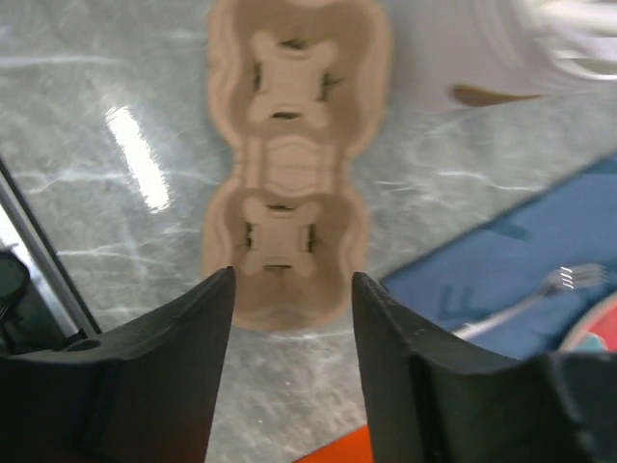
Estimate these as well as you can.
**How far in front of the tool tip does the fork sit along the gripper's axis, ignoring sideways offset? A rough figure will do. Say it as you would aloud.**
Twelve centimetres

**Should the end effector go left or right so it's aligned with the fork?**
Right

